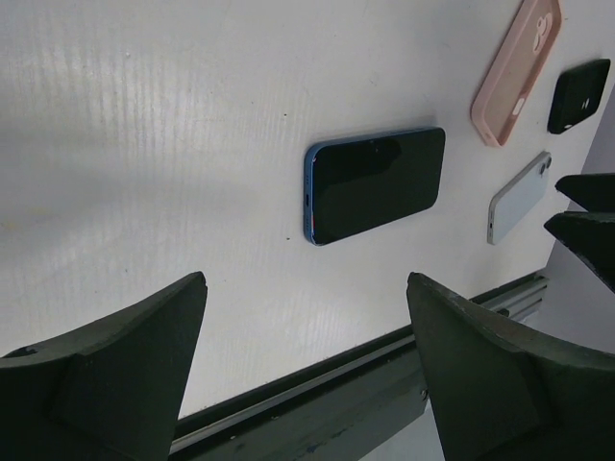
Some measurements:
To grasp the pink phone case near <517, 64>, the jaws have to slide right.
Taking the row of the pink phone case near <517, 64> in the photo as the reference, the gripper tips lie below it.
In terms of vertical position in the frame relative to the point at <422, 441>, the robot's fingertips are further up.
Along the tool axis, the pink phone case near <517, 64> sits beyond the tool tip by 27.9 cm.
